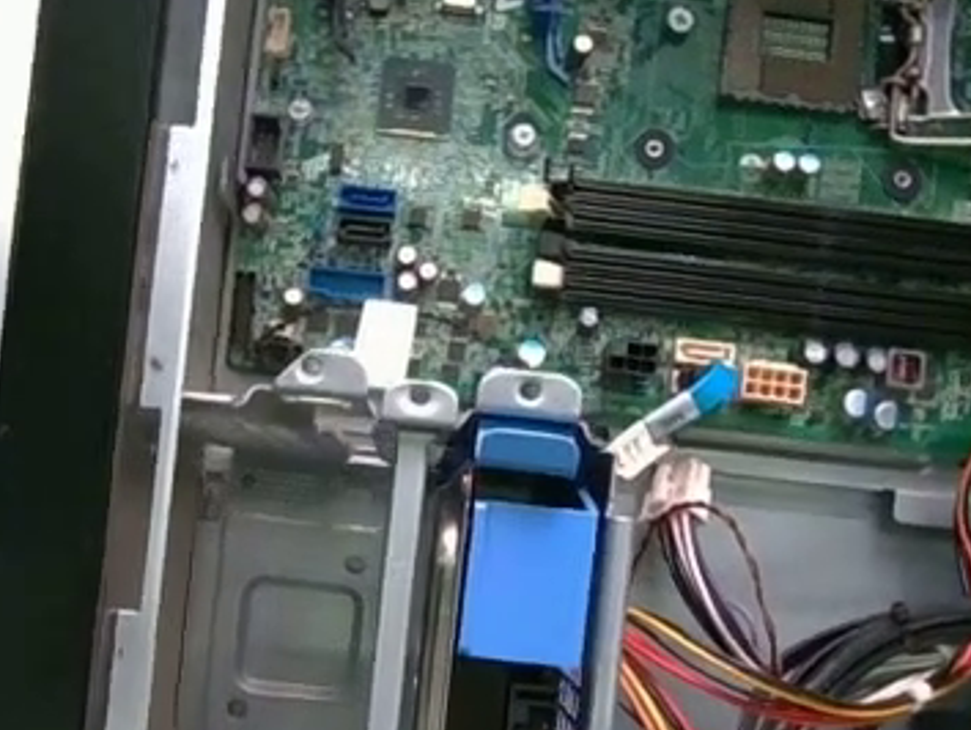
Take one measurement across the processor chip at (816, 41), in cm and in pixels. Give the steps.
Real size: about 4.2 cm
Endpoints: (727, 31), (866, 48)
Apparent size = sqrt((866 - 727)^2 + (48 - 31)^2) = 140 px
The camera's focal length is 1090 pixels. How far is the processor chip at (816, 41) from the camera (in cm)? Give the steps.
Distance from the camera = focal length * real size / apparent size = 1090 * 4.2 / 140 = 32.7 cm
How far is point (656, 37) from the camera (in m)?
0.323
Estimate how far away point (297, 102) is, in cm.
31.9
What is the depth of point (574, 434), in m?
0.182
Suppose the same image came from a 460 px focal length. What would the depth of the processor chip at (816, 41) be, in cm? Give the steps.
Distance from the camera = focal length * real size / apparent size = 460 * 4.2 / 140 = 13.8 cm
